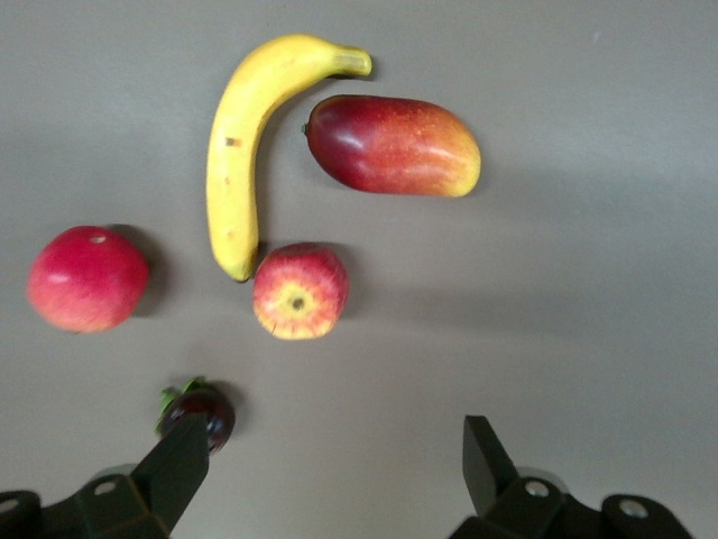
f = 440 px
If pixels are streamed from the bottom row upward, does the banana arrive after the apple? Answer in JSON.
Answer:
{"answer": "yes"}
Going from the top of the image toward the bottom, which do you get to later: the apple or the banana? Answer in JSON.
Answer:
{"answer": "the apple"}
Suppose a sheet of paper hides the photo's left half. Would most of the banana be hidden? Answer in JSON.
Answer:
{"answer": "yes"}
